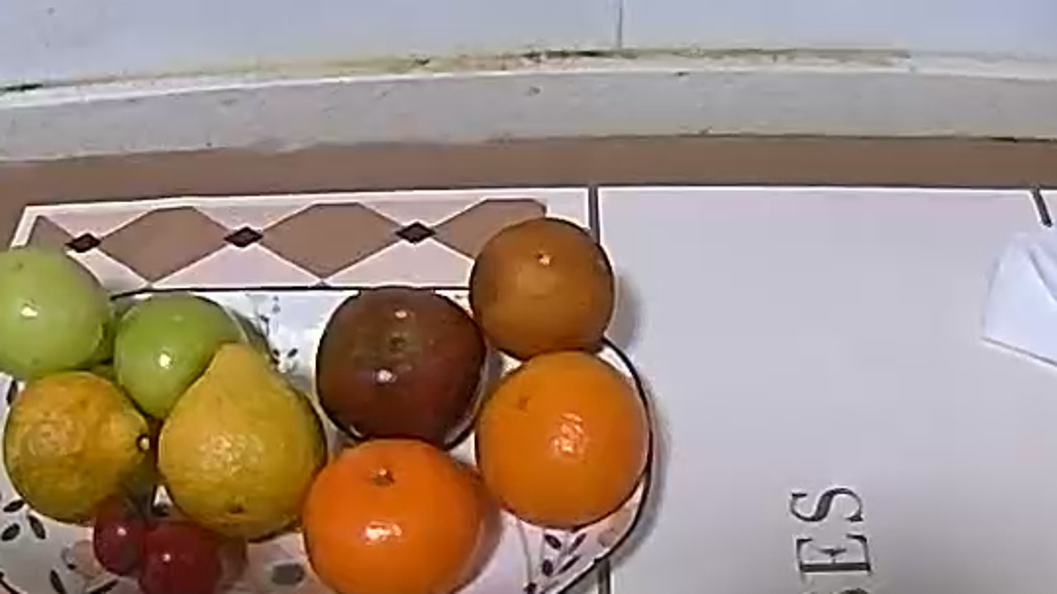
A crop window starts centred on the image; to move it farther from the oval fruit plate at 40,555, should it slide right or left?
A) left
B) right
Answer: B
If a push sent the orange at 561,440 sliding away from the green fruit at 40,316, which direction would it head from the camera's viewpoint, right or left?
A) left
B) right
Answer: B
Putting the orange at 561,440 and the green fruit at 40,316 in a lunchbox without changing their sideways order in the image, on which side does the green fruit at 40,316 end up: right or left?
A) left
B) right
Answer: A
